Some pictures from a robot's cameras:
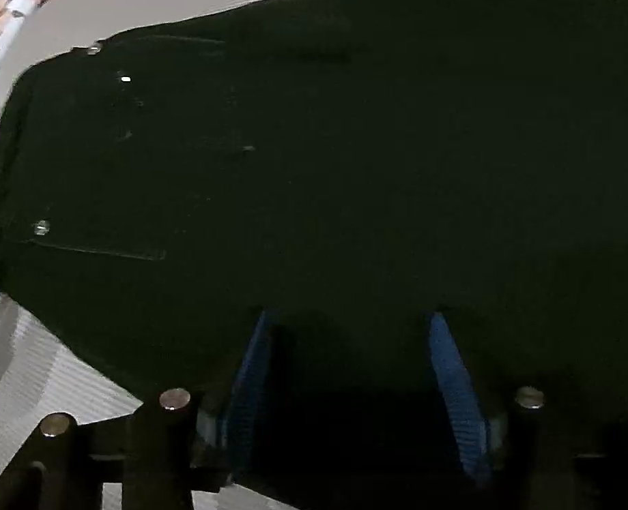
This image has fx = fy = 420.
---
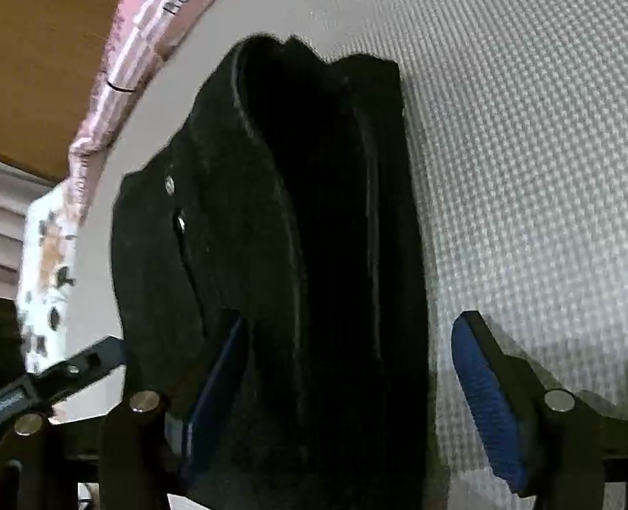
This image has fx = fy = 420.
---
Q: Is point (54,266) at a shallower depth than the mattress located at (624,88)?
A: No.
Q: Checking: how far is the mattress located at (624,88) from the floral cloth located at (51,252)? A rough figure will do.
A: Around 43 in, point to point.
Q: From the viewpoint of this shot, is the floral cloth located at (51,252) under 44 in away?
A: Yes.
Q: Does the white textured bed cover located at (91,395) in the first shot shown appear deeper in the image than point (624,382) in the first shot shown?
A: Yes.
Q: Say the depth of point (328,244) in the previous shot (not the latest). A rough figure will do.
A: It's roughly 6 in from the lens.
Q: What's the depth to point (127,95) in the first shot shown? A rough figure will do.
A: It's about 8 in away.
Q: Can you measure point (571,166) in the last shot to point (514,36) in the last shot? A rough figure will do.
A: I get 2 in.
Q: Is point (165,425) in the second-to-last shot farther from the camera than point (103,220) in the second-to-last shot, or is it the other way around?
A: The more distant is point (103,220) in the second-to-last shot.
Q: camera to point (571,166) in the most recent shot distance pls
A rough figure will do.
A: Approximately 4 in.
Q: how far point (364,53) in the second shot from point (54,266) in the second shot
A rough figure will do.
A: My estimate is 37 in.
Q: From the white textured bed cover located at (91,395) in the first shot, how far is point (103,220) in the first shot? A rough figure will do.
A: approx 3 in
